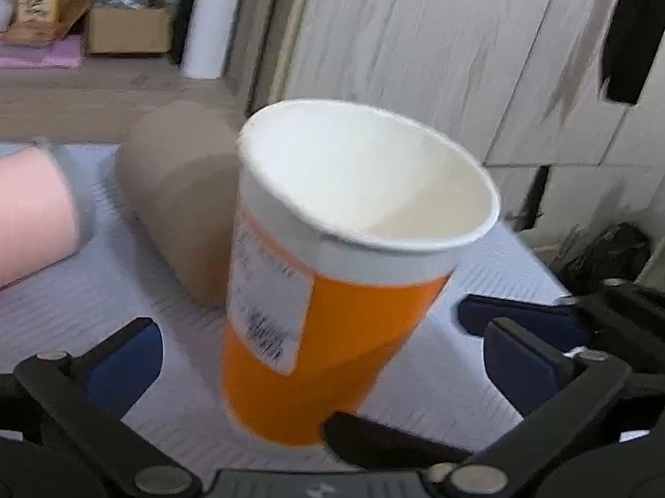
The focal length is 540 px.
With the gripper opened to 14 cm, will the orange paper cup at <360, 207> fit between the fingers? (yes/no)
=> Yes.
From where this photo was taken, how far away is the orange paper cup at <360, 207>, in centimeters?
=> 20.1
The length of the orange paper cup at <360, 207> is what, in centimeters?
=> 12.1
